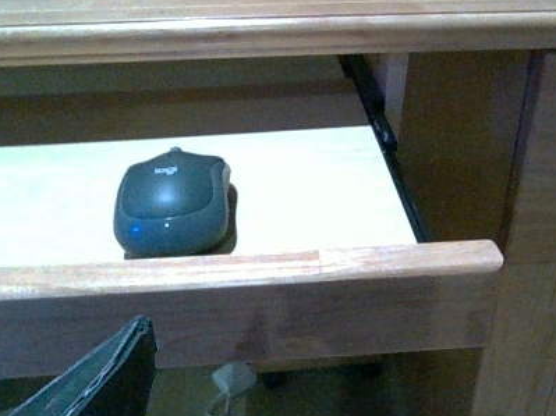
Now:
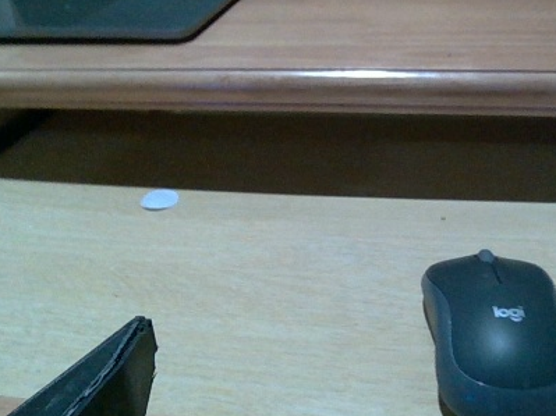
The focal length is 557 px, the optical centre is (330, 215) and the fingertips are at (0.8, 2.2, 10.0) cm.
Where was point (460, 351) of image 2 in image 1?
[126, 201]
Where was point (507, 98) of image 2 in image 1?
[207, 42]
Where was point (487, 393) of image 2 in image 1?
[142, 224]
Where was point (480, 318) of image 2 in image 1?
[144, 178]
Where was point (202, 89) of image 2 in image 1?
out of view
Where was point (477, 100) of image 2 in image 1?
[184, 46]
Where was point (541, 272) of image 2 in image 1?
[218, 159]
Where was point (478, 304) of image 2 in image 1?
[146, 172]
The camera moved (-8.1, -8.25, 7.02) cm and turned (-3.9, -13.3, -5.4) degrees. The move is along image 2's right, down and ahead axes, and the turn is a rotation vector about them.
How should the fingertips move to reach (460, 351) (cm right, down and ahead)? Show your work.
Same point in image 1: (126, 201)
Lens distortion: small
Corrected for the turn = (126, 201) rotated by (3.9, 13.3, 5.4) degrees = (266, 152)
Shift in y = 152 - 351 = -199 px
Pixels from centre = 152 - 215 = -63 px
Depth = (focal length * move down - pixels from centre * move ahead) / shift = (557 * (-8.25) - (-63) * 7.02) / (-199) = (-4595.25 - (-442.26)) / (-199) = -4152.99 / (-199) = 20.9 cm
Right of the camera = (x - centre x) * depth / focal length = (460 - 330) * 20.9 / 557 = 4.9 cm
Down from the camera = (y - centre y) * depth / focal length = (351 - 215) * 20.9 / 557 = 5.1 cm
Offset = (right, down, depth) - fingertips = (4.9, 5.1, 20.9) - (0.8, 2.2, 10.0) = (4.1, 2.9, 10.9) cm
Would the fingertips close on that exact spot? no
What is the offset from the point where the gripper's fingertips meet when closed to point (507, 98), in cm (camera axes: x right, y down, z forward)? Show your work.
Same point in image 1: (207, 42)
Lens distortion: small
Corrected for the turn = (207, 42) rotated by (3.9, 13.3, 5.4) degrees = (355, -1)
Shift in x = 355 - 507 = -152 px
Pixels from centre = 355 - 330 = 25 px
Depth = (focal length * move right - pixels from centre * move ahead) / shift = (557 * (-8.1) - 25 * 7.02) / (-152) = (-4511.7 - 175.5) / (-152) = -4687.2 / (-152) = 30.8 cm
Right of the camera = (x - centre x) * depth / focal length = (507 - 330) * 30.8 / 557 = 9.8 cm
Down from the camera = (y - centre y) * depth / focal length = (98 - 215) * 30.8 / 557 = -6.5 cm
Offset = (right, down, depth) - fingertips = (9.8, -6.5, 30.8) - (0.8, 2.2, 10.0) = (9.0, -8.7, 20.8) cm
Would the fingertips close on that exact spot? no
